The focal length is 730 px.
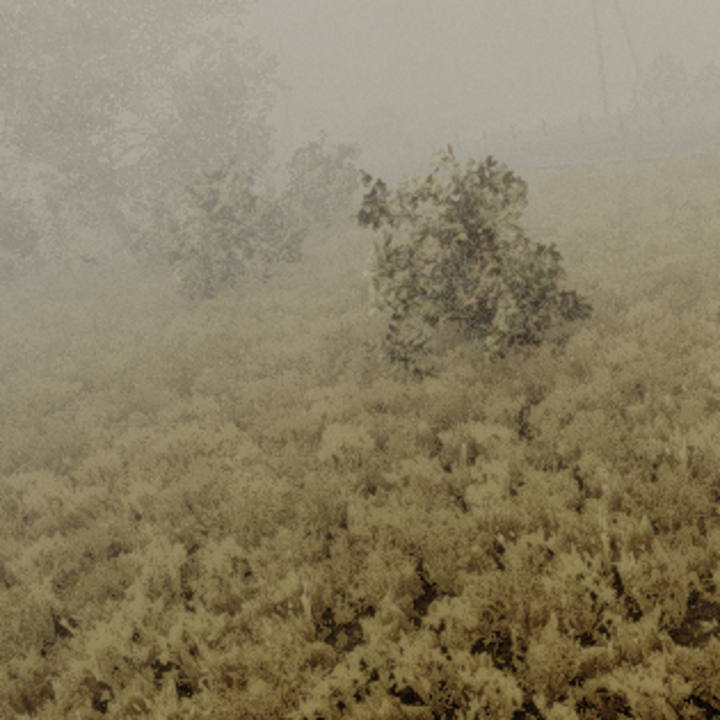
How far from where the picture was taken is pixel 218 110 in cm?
2834

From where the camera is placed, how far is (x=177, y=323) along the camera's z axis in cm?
1641

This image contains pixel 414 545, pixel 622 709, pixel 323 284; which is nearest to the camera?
pixel 622 709

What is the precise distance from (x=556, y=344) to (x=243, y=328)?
7546mm

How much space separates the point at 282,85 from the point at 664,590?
32.8 m

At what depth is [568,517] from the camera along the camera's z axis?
19.7 ft

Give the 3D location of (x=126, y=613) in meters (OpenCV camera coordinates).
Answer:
(-2.03, 2.31, 7.20)

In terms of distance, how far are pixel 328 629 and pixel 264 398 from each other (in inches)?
205

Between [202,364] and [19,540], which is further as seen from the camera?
[202,364]

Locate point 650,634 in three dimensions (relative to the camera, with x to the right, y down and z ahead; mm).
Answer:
(1943, 1835, 4595)

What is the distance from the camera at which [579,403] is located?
8158 mm

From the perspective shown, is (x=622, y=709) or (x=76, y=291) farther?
(x=76, y=291)

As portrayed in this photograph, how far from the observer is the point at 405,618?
5958 millimetres

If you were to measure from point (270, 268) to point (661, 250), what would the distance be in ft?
38.3

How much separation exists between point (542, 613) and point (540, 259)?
17.7ft

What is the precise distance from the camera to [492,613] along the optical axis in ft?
17.7

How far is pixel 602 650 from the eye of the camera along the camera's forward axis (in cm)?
471

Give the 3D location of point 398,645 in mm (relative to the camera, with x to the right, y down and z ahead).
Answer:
(327, 2135, 5505)

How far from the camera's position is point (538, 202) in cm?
1912

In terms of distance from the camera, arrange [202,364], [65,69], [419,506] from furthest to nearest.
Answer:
[65,69] → [202,364] → [419,506]

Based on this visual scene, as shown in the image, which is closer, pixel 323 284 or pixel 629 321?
pixel 629 321

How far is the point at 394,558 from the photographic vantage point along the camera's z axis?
6.62 m
